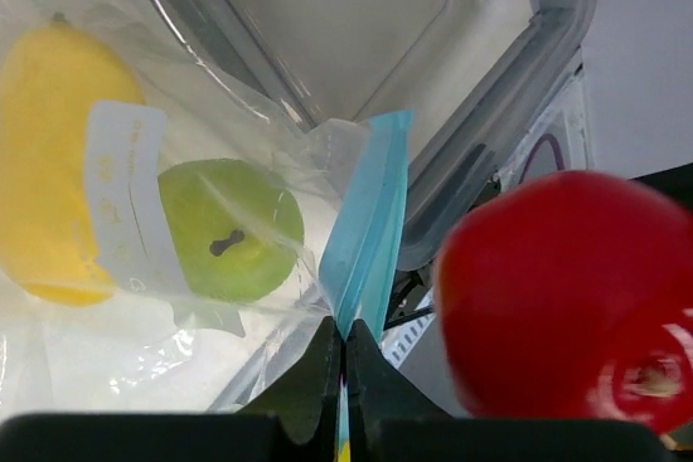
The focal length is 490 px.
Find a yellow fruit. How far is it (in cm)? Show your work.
Position in the image: (58, 69)
Endpoints: (34, 293), (76, 29)
Apparent size = √((76 - 34)² + (293 - 29)²) = 267 px
Real size ≈ 13.3 cm
Distance = focal length · real size / apparent size = 490 · 13.3 / 267 = 24.4 cm
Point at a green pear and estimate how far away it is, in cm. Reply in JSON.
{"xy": [234, 220], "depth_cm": 31.2}
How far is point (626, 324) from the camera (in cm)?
10.1
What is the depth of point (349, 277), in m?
0.133
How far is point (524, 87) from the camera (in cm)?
52.8
